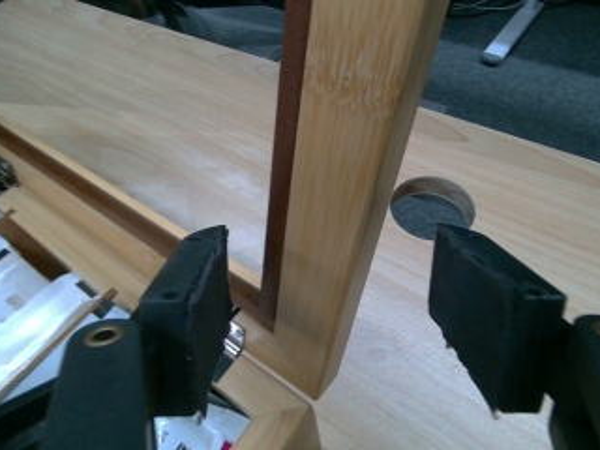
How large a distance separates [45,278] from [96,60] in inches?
10.86

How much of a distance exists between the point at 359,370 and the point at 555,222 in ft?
0.47

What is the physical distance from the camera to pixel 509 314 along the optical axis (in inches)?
2.73

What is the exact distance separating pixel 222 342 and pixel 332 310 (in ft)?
0.09

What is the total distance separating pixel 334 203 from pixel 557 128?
4.455 ft

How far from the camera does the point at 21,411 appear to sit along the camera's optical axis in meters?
0.06

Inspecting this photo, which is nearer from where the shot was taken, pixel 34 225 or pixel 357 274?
pixel 357 274

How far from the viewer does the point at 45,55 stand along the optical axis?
39.3cm

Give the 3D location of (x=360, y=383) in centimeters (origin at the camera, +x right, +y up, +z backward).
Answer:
(2.8, -7.4, -19.0)

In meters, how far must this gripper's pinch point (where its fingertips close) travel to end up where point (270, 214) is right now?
0.03

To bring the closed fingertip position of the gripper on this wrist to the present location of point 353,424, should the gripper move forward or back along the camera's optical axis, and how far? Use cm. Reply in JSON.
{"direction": "forward", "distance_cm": 6.7}

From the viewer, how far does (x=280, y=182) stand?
0.09 metres

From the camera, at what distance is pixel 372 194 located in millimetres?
77

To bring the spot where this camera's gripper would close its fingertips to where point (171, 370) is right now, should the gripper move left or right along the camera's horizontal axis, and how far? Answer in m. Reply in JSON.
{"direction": "left", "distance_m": 0.030}

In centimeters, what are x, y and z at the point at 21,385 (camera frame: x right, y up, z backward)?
(-7.5, -4.3, -10.8)

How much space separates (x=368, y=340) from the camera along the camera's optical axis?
20.1cm

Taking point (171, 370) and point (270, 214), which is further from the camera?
point (270, 214)

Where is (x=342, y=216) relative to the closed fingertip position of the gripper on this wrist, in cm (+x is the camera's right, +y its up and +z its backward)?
(0.1, 0.8, 3.0)

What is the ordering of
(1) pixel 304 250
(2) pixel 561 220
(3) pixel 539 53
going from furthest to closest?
(3) pixel 539 53 > (2) pixel 561 220 > (1) pixel 304 250

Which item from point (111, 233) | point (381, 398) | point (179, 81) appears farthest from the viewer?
point (179, 81)

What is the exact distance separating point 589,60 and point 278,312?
1.68 metres

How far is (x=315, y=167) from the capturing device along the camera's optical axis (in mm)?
80

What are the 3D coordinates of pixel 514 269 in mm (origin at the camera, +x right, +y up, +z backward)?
(40, -8, -77)

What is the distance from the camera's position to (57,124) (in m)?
0.33

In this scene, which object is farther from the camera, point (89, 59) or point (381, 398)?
point (89, 59)

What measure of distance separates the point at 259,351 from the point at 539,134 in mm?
1305

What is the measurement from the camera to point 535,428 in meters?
0.17
